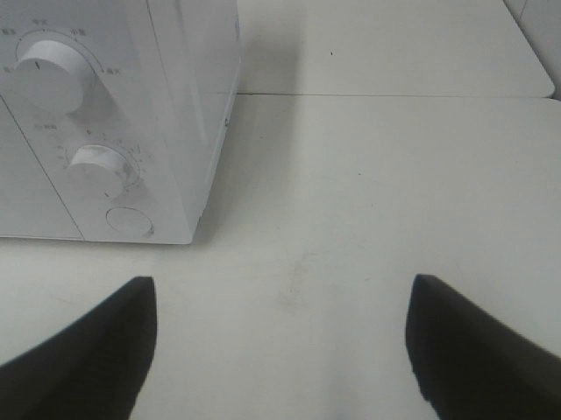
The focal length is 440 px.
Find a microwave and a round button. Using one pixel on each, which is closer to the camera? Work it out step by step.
Microwave: pixel (119, 87), depth: about 25.6 cm
Round button: pixel (131, 222), depth: about 35.0 cm
Comparison: 25.6 < 35.0
Answer: microwave
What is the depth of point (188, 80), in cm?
33.6
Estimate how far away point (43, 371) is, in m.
0.071
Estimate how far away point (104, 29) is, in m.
0.231
